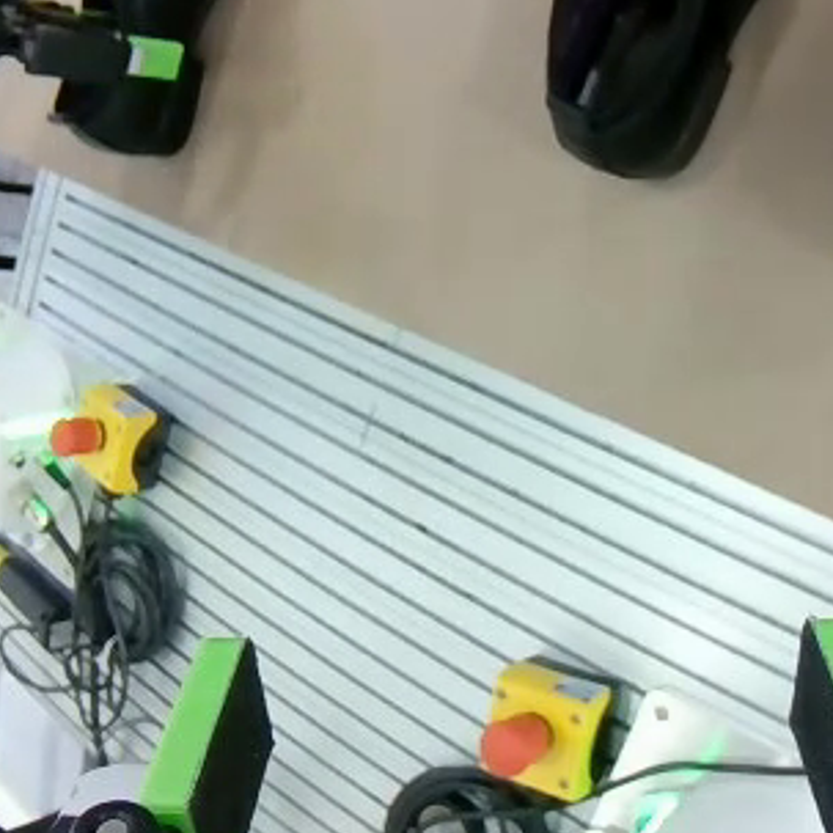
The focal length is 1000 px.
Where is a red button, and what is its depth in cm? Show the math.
Position in the image: (518, 743)
Edges: (482, 760), (549, 727)
Size in pixels = √((549 − 482)² + (760 − 727)²) = 75 px
Actual size ≈ 4.9 cm
Distance = focal length × actual size / size in pixels = 1000 × 4.9 / 75 = 65.3 cm
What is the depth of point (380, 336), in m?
0.780
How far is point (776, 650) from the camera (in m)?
0.626
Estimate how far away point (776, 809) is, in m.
0.575
